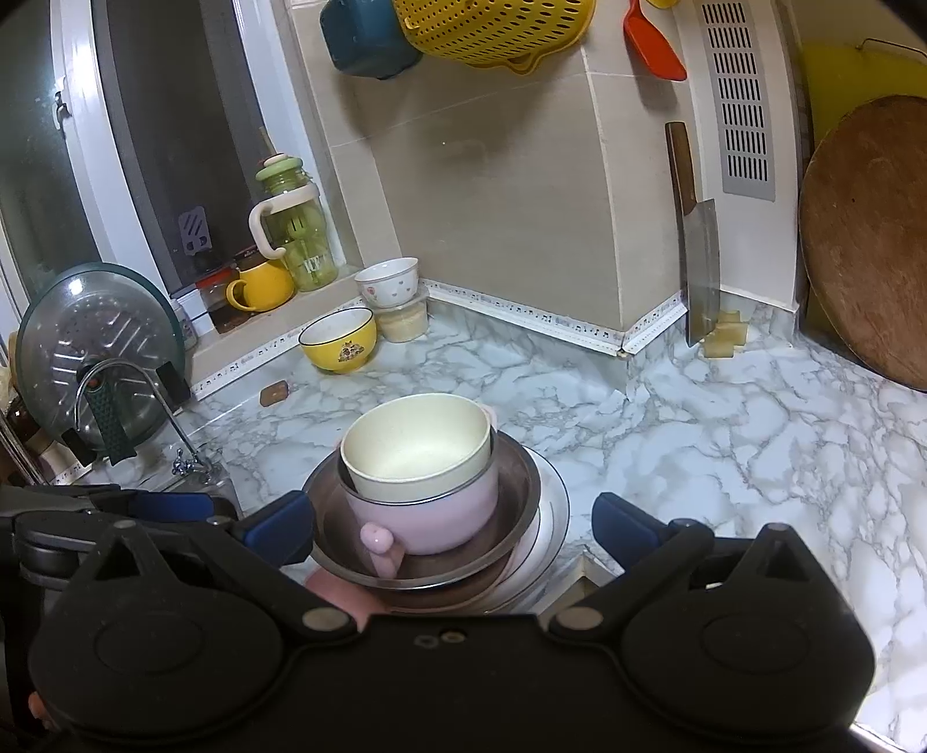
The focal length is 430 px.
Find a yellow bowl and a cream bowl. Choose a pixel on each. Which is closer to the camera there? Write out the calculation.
Yellow bowl: pixel (339, 341), depth: about 63.5 cm
Cream bowl: pixel (413, 448), depth: about 37.0 cm
Compare the depths: 37.0 < 63.5
Closer to the camera: cream bowl
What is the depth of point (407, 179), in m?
0.646
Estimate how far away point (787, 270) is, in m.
0.442
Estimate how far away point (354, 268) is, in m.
0.798
